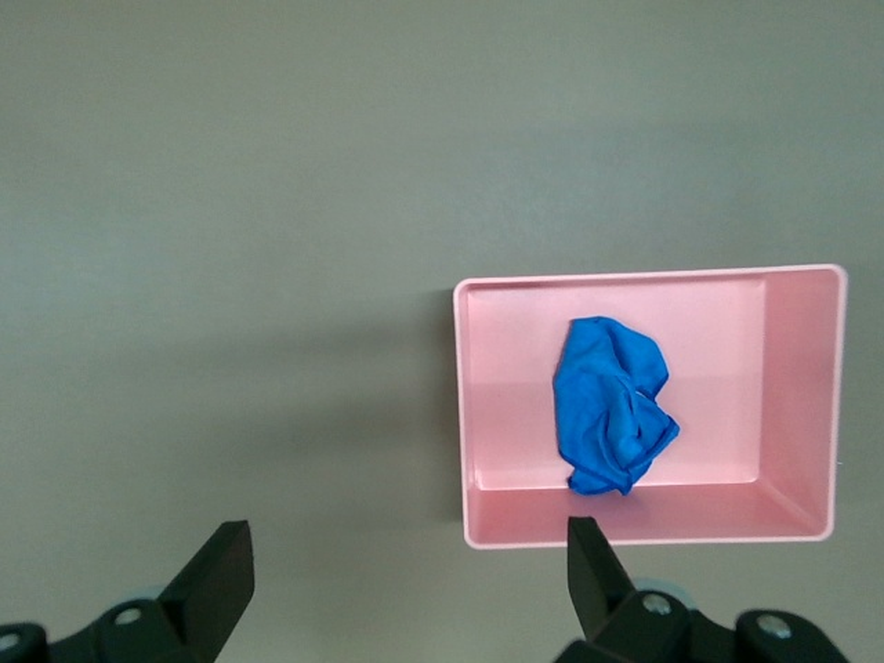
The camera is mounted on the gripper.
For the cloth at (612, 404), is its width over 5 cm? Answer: yes
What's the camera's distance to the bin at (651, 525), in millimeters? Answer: approx. 482 mm
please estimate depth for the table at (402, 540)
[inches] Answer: approx. 23 in
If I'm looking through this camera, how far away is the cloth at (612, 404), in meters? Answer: approx. 0.51 m
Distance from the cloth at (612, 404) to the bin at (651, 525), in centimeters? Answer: approx. 11 cm
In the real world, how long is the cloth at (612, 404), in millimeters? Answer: approx. 173 mm
